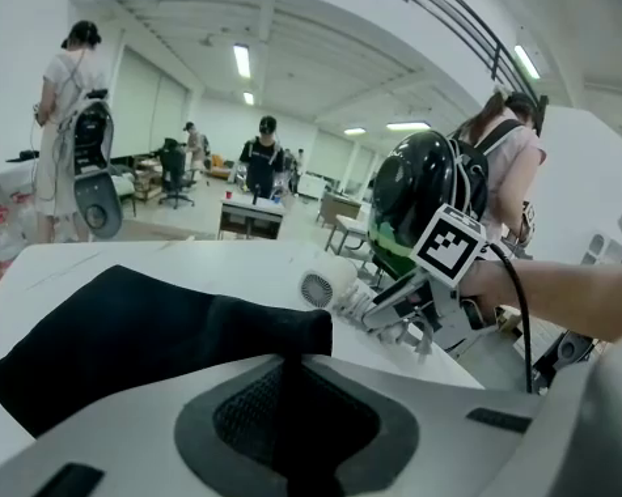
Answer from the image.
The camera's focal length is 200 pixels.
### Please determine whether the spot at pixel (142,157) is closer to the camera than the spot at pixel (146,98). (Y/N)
N

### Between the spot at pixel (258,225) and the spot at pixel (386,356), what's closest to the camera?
the spot at pixel (386,356)

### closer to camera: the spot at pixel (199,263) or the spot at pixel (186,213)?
the spot at pixel (199,263)

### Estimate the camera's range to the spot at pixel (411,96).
about 8.5 feet

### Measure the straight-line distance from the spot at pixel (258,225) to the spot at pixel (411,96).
about 10.3 feet

